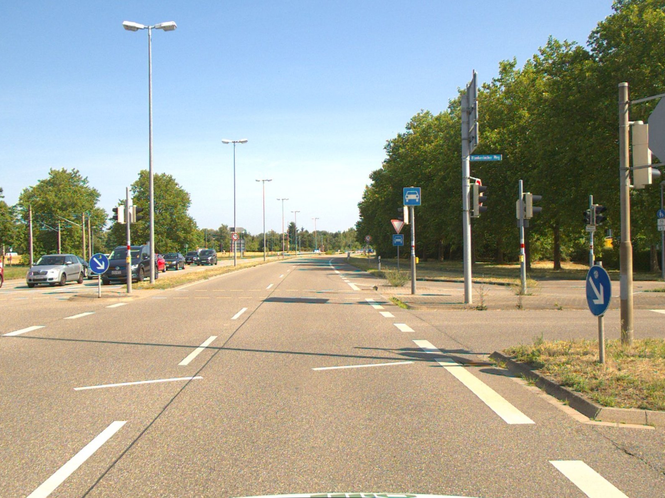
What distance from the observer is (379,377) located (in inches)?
316

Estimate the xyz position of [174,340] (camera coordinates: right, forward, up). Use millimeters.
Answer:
(-2692, 11456, -1487)

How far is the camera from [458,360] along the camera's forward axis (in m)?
9.41

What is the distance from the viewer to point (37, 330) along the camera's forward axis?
1269cm

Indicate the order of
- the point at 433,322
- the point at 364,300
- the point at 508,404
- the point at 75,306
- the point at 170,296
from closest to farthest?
the point at 508,404, the point at 433,322, the point at 75,306, the point at 364,300, the point at 170,296

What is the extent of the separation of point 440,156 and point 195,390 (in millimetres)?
46449

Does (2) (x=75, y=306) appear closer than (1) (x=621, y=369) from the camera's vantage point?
No

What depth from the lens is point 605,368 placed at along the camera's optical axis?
7798mm

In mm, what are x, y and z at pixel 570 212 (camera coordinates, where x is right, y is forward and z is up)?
(13117, 37122, 1932)

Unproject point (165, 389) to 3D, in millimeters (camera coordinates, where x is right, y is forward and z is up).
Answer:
(-1821, 7325, -1461)

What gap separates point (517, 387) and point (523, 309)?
10.4 m

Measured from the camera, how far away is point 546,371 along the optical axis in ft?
26.2

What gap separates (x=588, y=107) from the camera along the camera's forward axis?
34.6 meters

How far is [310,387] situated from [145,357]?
3.13 m

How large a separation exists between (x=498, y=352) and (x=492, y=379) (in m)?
1.76

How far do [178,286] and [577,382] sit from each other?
73.3ft

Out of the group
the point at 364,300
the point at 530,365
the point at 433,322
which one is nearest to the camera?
the point at 530,365

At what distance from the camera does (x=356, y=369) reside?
339 inches

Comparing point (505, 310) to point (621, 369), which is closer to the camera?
point (621, 369)

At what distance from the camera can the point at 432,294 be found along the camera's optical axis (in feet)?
76.1

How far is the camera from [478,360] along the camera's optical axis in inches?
373

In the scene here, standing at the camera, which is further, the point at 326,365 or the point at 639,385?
the point at 326,365

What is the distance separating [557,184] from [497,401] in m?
34.5
